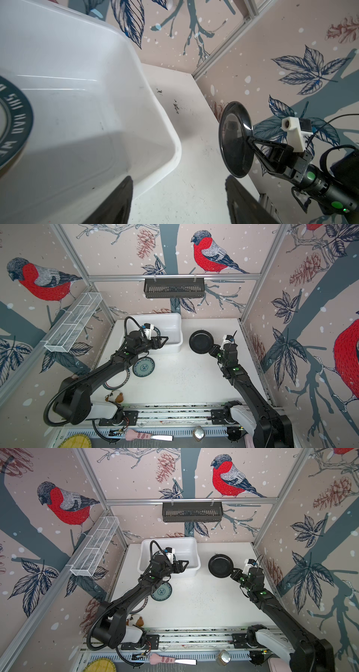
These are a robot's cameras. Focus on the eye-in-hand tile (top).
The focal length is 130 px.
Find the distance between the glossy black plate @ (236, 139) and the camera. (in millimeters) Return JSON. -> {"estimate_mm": 294}
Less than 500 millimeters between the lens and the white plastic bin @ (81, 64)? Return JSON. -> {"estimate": true}
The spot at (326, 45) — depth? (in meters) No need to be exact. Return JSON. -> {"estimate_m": 0.46}
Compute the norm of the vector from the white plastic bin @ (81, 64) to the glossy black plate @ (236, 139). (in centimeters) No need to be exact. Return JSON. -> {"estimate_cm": 40}
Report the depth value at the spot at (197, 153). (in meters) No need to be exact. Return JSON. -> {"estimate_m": 0.47}
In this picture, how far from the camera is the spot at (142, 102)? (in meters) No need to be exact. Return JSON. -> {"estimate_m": 0.27}
